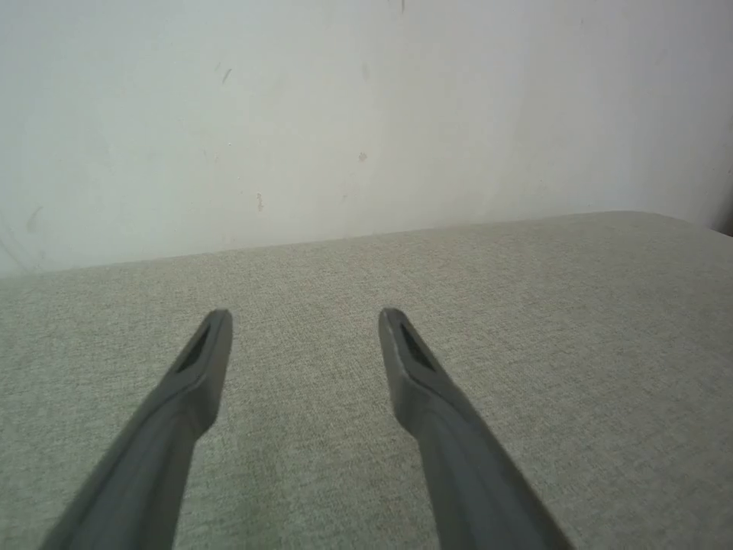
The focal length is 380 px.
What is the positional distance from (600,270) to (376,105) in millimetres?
277

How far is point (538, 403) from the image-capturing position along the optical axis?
0.177m

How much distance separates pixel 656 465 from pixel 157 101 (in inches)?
16.72

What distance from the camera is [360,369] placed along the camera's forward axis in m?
0.181

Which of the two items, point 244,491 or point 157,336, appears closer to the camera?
point 244,491

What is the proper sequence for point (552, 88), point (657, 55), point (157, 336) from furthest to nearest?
point (657, 55) > point (552, 88) > point (157, 336)

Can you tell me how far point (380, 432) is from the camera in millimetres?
151

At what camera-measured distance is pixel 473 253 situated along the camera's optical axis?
1.051ft

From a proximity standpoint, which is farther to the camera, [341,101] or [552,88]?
[552,88]

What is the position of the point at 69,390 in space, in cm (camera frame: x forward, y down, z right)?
(14.7, 5.1, -12.8)

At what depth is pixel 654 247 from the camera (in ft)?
1.271

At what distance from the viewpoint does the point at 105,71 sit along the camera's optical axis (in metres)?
0.296

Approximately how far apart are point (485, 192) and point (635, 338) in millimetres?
371

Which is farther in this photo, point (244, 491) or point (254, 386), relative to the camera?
point (254, 386)

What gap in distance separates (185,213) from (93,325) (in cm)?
23.0

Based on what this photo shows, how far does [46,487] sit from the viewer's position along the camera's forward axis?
0.112 meters

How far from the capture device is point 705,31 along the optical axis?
0.593 metres

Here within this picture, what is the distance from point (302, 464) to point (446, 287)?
6.29 inches

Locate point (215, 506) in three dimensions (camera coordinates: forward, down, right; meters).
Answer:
(0.117, 0.075, -0.049)

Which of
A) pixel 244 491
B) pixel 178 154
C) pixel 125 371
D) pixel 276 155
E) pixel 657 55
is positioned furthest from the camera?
pixel 657 55

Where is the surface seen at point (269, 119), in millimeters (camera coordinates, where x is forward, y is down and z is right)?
(381, -162, -102)

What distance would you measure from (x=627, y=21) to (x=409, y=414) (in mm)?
664

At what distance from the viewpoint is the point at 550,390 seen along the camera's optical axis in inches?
7.27
